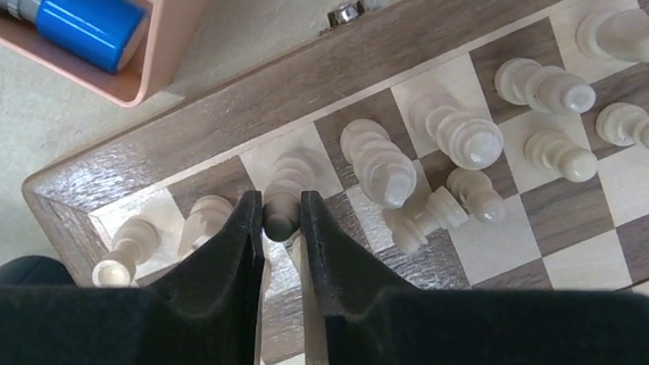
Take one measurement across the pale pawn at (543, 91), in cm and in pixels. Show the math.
Real size ≈ 1.4 cm
Opposite edges: (538, 111), (551, 66)
Apparent size = √((551 - 538)² + (111 - 66)²) = 47 px
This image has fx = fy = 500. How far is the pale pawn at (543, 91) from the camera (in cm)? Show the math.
Distance from the camera = focal length · real size / apparent size = 500 · 1.4 / 47 = 14.9 cm
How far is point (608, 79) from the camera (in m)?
0.18
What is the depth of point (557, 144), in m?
0.17
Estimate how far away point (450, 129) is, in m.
0.15
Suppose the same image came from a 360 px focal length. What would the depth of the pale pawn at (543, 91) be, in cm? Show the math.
Distance from the camera = focal length · real size / apparent size = 360 · 1.4 / 47 = 10.7 cm
